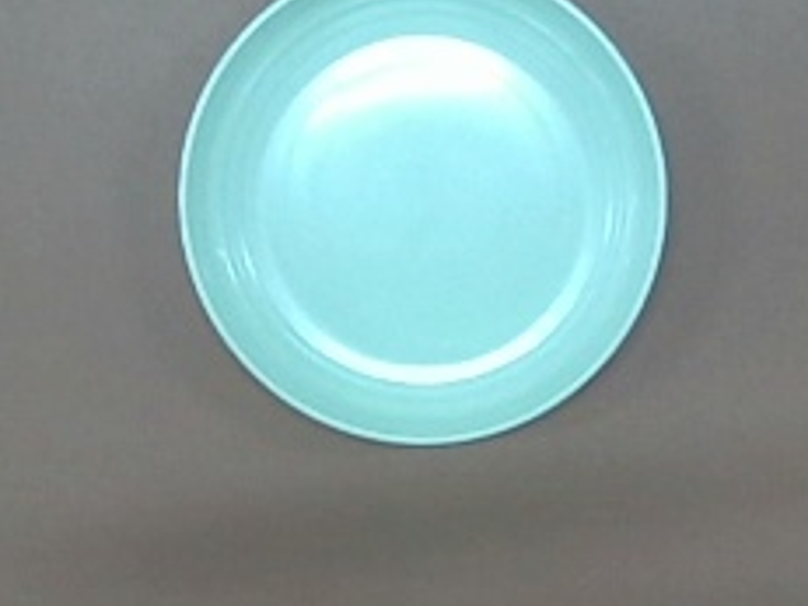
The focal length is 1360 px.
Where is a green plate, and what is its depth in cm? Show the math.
Location: (424, 201)
Edge pixels: (250, 26), (593, 370)
Apparent size = √((593 - 250)² + (370 - 26)²) = 486 px
Real size ≈ 19.6 cm
Depth = focal length · real size / apparent size = 1360 · 19.6 / 486 = 54.8 cm
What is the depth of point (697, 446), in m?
0.59
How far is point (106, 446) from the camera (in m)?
0.59
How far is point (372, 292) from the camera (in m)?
0.57
